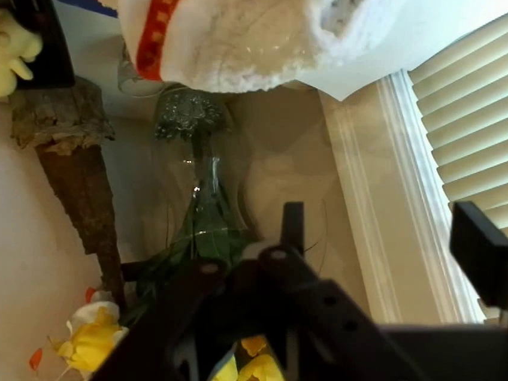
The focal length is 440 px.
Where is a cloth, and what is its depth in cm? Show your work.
Location: (239, 17)
Endpoints: (120, 20), (393, 20)
Apparent span = 393 - 120 = 273 px
Physical span ≈ 17.6 cm
Distance from the camera = focal length · physical span / apparent span = 440 · 17.6 / 273 = 28.4 cm
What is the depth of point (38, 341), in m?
0.49
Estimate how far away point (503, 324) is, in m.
0.11
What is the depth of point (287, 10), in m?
0.28
